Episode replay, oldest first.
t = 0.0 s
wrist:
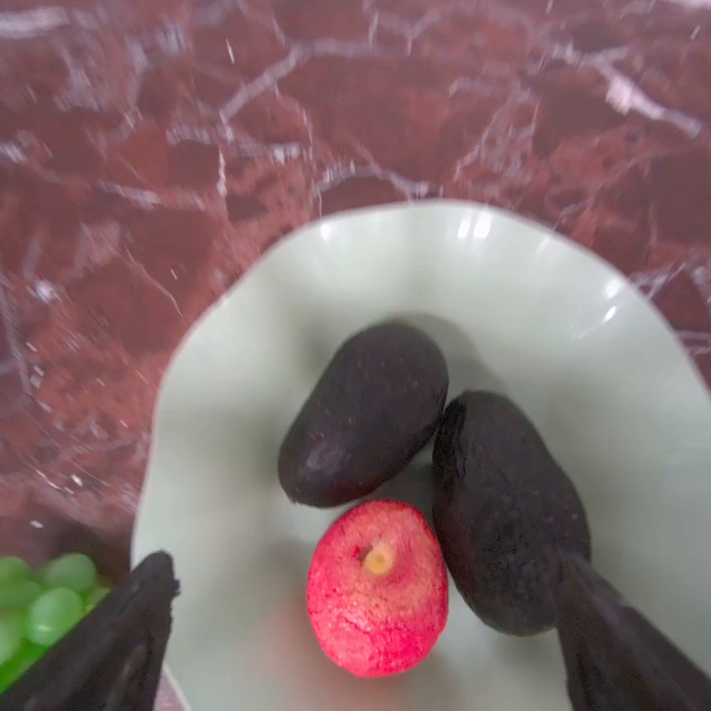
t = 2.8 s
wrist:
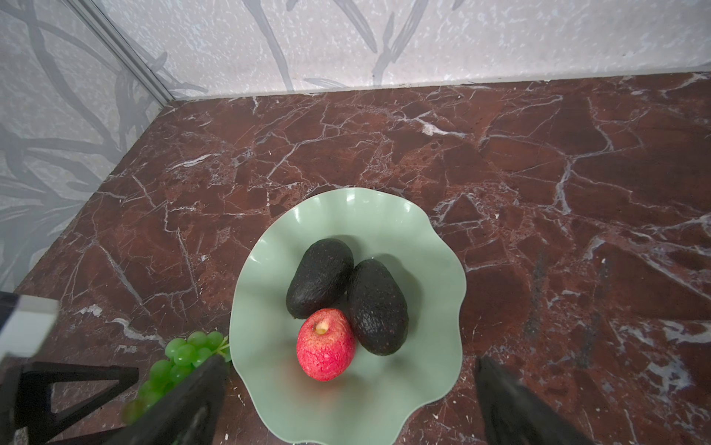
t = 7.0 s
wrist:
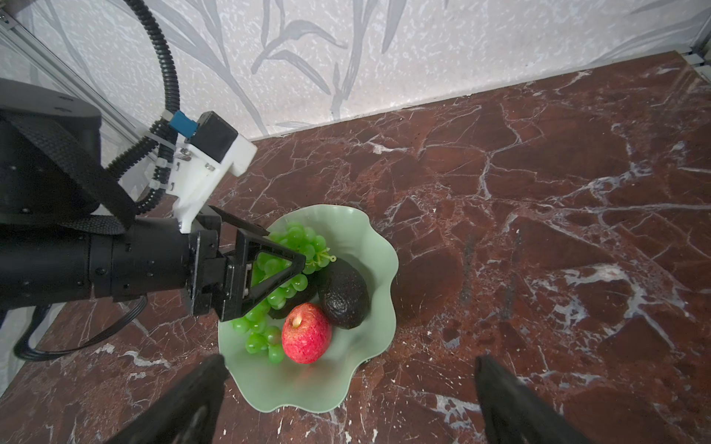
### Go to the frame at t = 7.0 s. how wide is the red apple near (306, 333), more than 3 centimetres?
Yes.

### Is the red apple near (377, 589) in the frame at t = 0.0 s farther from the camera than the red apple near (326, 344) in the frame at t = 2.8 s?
No.

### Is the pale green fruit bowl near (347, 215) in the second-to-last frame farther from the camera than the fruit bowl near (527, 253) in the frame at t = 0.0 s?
Yes.

